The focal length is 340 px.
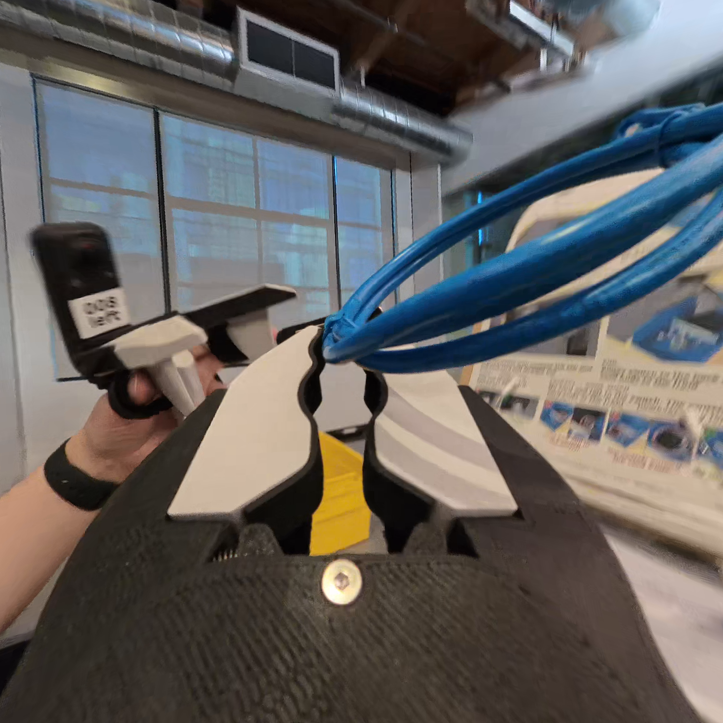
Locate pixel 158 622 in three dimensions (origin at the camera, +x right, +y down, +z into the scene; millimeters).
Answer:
(-28, 36, 46)

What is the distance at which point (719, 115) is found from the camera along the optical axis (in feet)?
0.230

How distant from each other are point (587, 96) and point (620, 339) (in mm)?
3013

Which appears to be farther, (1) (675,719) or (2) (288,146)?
(2) (288,146)

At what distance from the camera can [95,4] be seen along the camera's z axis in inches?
63.67

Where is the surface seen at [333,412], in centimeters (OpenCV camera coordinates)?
(-29.3, 49.1, 331.6)

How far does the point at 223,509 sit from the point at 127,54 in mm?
2893

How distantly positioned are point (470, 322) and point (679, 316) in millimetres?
327

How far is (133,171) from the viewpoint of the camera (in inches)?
94.09

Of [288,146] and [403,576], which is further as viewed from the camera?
[288,146]

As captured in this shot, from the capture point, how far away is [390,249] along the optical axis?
146.01 inches

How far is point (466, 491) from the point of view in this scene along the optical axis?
0.227 feet

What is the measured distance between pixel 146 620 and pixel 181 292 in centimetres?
301.1

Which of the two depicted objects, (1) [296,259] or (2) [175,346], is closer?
(2) [175,346]

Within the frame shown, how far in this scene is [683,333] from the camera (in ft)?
0.927

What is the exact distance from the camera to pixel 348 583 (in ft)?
0.175

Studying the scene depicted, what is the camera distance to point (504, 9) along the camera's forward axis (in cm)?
179.7

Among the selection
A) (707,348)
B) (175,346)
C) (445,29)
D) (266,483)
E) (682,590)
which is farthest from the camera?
(445,29)

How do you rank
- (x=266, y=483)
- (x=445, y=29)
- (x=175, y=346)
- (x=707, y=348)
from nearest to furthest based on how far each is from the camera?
1. (x=266, y=483)
2. (x=175, y=346)
3. (x=707, y=348)
4. (x=445, y=29)

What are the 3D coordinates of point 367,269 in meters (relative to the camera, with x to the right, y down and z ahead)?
(0.043, -0.995, 3.561)

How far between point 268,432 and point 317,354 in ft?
0.145

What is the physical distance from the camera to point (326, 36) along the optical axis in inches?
102.99

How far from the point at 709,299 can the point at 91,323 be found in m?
0.476
